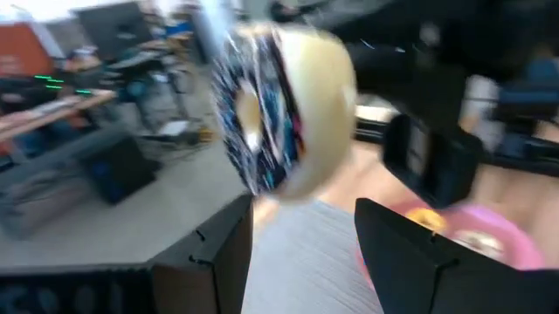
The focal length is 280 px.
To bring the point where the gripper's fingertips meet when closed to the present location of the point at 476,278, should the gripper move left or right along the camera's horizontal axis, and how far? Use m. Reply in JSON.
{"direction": "right", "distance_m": 0.023}

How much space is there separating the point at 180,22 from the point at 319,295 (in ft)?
15.494

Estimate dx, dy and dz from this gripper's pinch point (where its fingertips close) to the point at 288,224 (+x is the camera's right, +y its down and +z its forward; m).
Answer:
(0.004, 0.116, 0.486)

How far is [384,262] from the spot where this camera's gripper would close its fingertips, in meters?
0.037

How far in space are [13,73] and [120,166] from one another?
1.548 meters

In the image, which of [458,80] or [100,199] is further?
[100,199]

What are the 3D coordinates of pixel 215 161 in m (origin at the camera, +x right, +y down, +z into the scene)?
(-0.706, 0.016, 2.996)

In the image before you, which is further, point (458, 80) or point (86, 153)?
point (86, 153)

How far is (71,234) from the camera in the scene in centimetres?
235.7

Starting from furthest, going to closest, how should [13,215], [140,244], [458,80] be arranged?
[13,215] > [140,244] > [458,80]

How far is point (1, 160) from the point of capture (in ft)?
8.626

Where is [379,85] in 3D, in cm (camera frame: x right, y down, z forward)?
(4.0, -3.1, 11.6)

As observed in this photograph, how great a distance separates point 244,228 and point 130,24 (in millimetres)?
4049

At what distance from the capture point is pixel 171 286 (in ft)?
0.157

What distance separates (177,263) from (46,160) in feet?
11.457

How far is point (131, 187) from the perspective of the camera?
2807mm

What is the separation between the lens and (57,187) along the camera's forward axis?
3189 millimetres

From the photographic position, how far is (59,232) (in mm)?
2401

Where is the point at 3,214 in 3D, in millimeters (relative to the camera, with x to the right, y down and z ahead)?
(-2642, 512, 2663)

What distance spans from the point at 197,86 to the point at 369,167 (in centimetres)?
441.5

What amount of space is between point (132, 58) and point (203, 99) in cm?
112.7

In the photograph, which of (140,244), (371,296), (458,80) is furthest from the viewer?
(140,244)

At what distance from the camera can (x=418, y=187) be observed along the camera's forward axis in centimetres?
18.5

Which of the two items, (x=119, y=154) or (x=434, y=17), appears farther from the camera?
(x=119, y=154)

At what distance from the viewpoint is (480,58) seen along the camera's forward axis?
11.5 centimetres

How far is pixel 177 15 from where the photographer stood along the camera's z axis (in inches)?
165.31

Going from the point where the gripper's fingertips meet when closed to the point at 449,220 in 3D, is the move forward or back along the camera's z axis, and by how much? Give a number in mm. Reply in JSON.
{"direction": "forward", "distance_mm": 392}
